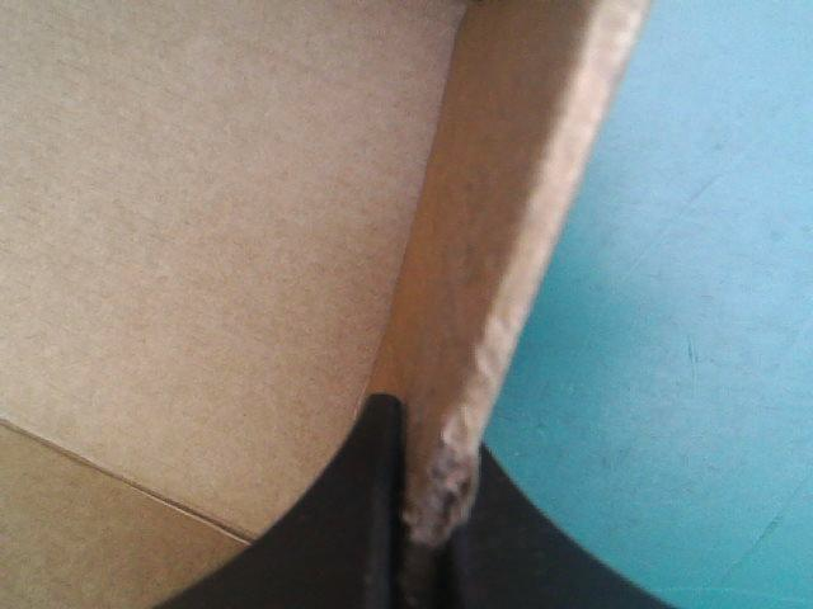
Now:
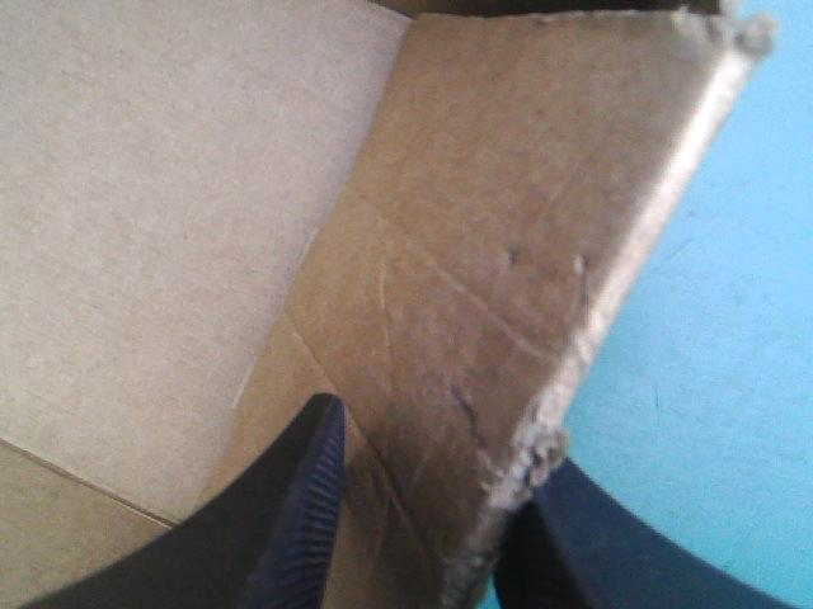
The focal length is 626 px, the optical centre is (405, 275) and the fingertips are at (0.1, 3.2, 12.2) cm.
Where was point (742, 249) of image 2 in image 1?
[777, 181]
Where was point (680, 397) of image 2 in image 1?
[715, 345]
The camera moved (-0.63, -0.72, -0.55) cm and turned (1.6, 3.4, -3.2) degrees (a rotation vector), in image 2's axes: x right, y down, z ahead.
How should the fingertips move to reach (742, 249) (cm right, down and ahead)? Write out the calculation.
Same point in image 1: (777, 181)
Lens distortion: small
With the camera's turn undone = (777, 181) rotated by (-1.6, -3.4, 3.2) degrees = (731, 221)
Shift in y = 221 - 249 = -28 px
Pixels from centre = 221 - 275 = -54 px
Depth = (focal length * move down - pixels from centre * move ahead) / shift = (626 * (-0.72) - (-54) * (-0.55)) / (-28) = (-450.72 - 29.7) / (-28) = -480.42 / (-28) = 17.2 cm
Right of the camera = (x - centre x) * depth / focal length = (742 - 405) * 17.2 / 626 = 9.3 cm
Down from the camera = (y - centre y) * depth / focal length = (249 - 275) * 17.2 / 626 = -0.7 cm
From the fingertips = (right, down, depth) - fingertips = (9.3, -0.7, 17.2) - (0.1, 3.2, 12.2) = (9.2, -3.9, 5.0) cm
If I closed now, would that point be between the fingertips? no
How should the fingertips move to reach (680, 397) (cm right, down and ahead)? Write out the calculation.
Same point in image 1: (715, 345)
Lens distortion: small
With the camera's turn undone = (715, 345) rotated by (-1.6, -3.4, 3.2) degrees = (666, 376)
Shift in y = 376 - 397 = -21 px
Pixels from centre = 376 - 275 = 101 px
Depth = (focal length * move down - pixels from centre * move ahead) / shift = (626 * (-0.72) - 101 * (-0.55)) / (-21) = (-450.72 - (-55.55)) / (-21) = -395.17 / (-21) = 18.8 cm
Right of the camera = (x - centre x) * depth / focal length = (680 - 405) * 18.8 / 626 = 8.3 cm
Down from the camera = (y - centre y) * depth / focal length = (397 - 275) * 18.8 / 626 = 3.7 cm
From the fingertips = (right, down, depth) - fingertips = (8.3, 3.7, 18.8) - (0.1, 3.2, 12.2) = (8.2, 0.5, 6.6) cm
If I closed now, would that point be between the fingertips? no
